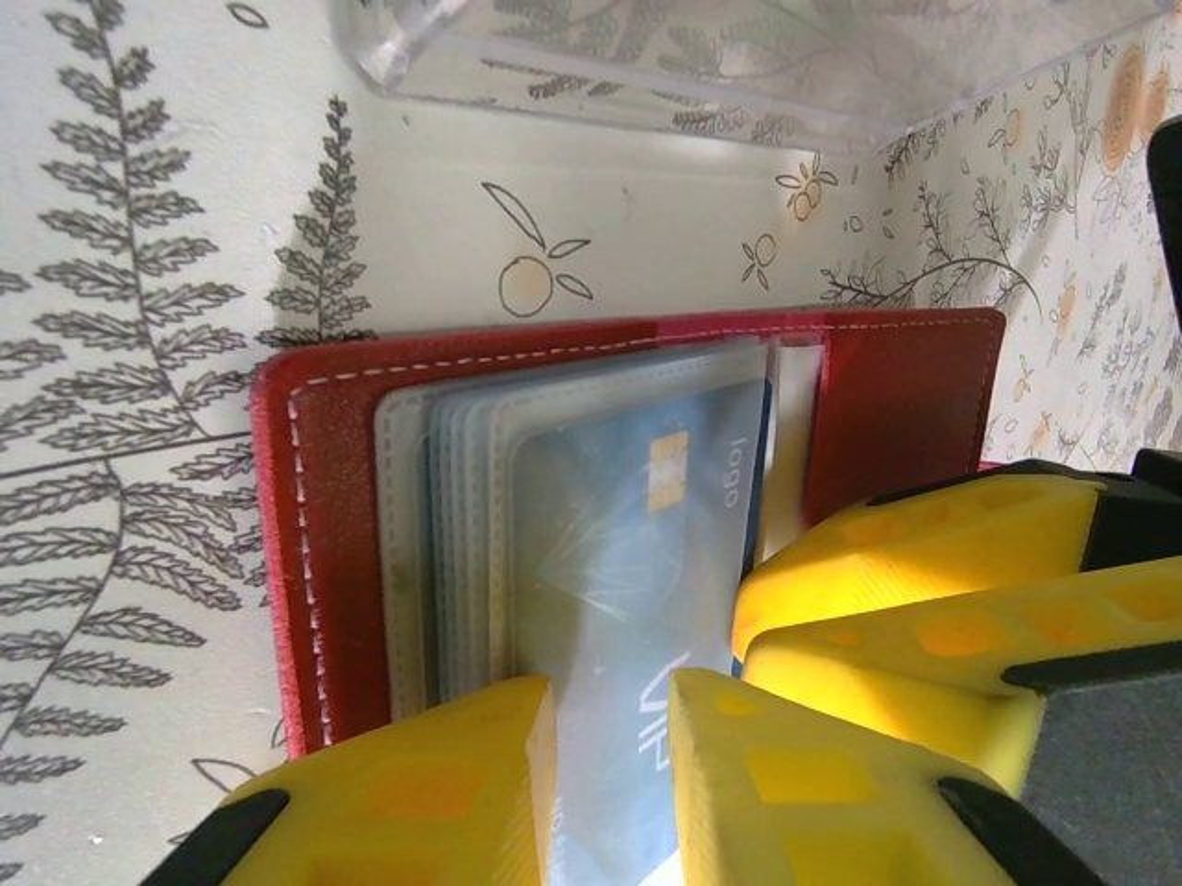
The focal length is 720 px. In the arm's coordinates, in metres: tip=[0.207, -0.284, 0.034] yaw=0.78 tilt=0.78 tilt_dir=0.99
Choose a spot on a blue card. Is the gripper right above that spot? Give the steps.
Blue card: at (630, 526)
Spot straight below the gripper: (569, 680)
Offset right in the image ≈ 0.011 m
Offset up in the image ≈ 0.020 m
Image right, in the arm's axes = (cos(yaw), sin(yaw)) = (cos(0.78), sin(0.78)) = (0.711, 0.703)
Image up, in the arm's axes = (-sin(yaw), cos(yaw)) = (-0.703, 0.711)
Move = offset right × image right + offset up × image up = 0.011 × (0.711, 0.703) + 0.020 × (-0.703, 0.711) = (-0.006, 0.022) m
New position = tip + move = (0.207, -0.284) + (-0.006, 0.022) = (0.201, -0.262) m
Length of the move = √((-0.006)² + 0.022²) = 0.023 m
Lined up (within 0.02 m)? 0.023 ≥ 0.02, so no
